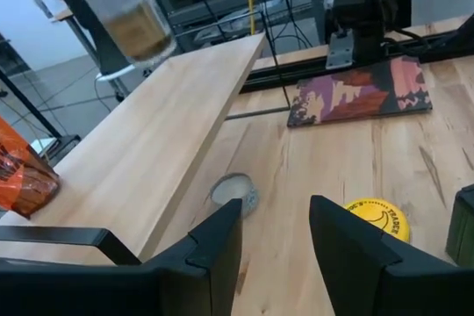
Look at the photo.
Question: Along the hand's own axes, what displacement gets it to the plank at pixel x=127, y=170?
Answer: left: 12.9 cm, down: 4.4 cm, forward: 14.9 cm

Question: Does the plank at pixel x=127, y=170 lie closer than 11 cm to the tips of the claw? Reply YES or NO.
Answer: NO

